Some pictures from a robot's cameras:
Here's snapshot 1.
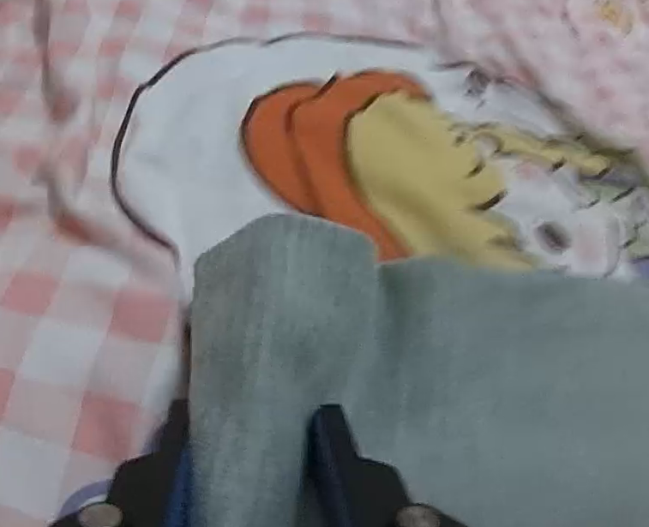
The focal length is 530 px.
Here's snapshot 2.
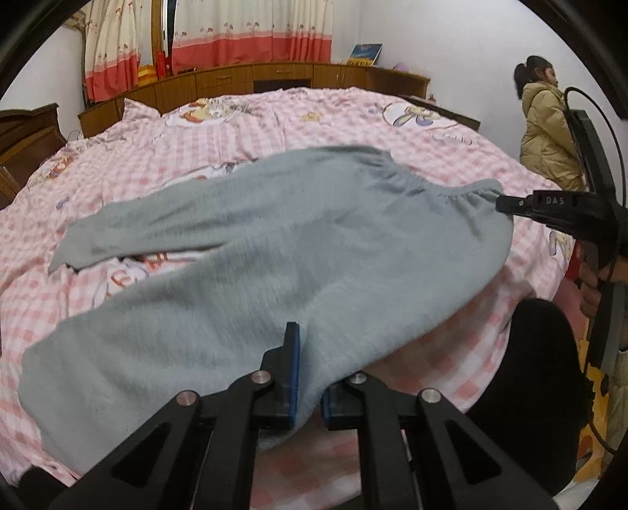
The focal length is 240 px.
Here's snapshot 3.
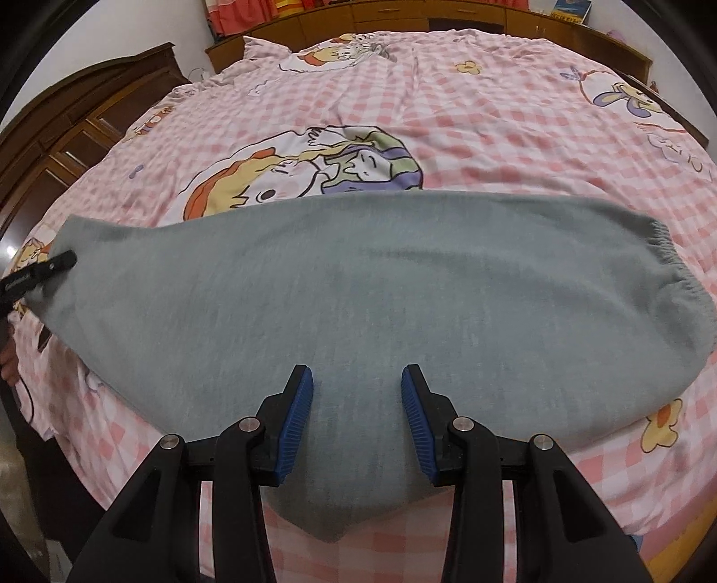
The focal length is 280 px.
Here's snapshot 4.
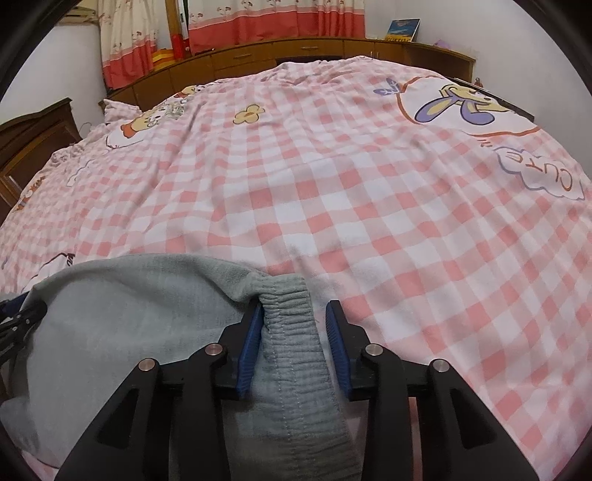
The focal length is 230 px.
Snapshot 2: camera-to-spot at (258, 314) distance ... 6.6 in
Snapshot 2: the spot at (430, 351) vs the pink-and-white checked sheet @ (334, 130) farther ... the pink-and-white checked sheet @ (334, 130)
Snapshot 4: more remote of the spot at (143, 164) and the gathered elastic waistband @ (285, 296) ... the spot at (143, 164)
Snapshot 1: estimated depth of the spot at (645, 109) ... 14.3 in
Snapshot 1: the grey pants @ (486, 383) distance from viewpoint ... 5.7 in
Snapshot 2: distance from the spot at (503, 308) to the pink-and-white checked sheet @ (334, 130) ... 21.4 in
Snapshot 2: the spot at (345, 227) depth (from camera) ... 10.0 in
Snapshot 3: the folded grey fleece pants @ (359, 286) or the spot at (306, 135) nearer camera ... the folded grey fleece pants @ (359, 286)
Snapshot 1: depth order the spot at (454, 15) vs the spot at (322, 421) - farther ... the spot at (454, 15)
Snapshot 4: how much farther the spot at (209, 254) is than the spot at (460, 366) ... 2.4 in
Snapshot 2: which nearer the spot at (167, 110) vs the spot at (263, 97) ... the spot at (263, 97)
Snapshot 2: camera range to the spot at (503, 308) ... 7.7 in
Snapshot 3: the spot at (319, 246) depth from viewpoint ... 7.1 in
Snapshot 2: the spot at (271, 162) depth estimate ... 14.1 in
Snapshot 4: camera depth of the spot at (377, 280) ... 4.8 in
